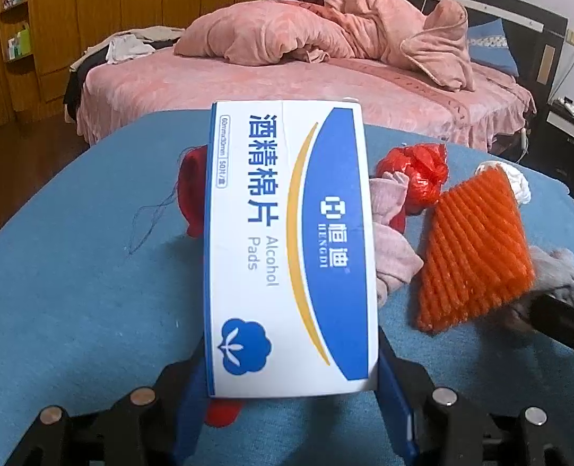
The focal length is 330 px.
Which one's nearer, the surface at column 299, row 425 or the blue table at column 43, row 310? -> surface at column 299, row 425
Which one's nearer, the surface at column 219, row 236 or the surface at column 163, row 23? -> surface at column 219, row 236
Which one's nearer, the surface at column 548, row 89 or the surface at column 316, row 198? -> surface at column 316, row 198
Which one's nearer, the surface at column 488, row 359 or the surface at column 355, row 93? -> surface at column 488, row 359
